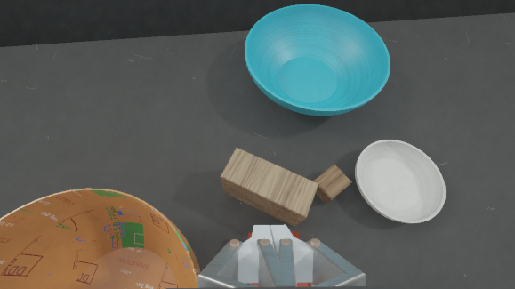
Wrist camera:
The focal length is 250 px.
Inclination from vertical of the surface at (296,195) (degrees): 90
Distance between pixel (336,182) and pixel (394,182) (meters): 0.076
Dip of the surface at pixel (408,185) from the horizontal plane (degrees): 0
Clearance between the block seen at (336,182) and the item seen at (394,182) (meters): 0.006
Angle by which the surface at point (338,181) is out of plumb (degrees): 90
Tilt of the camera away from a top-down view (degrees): 26
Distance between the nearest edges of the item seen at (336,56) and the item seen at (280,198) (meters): 0.073
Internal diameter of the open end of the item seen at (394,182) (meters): 0.088
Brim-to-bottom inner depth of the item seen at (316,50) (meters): 0.051
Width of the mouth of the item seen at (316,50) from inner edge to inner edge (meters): 0.173
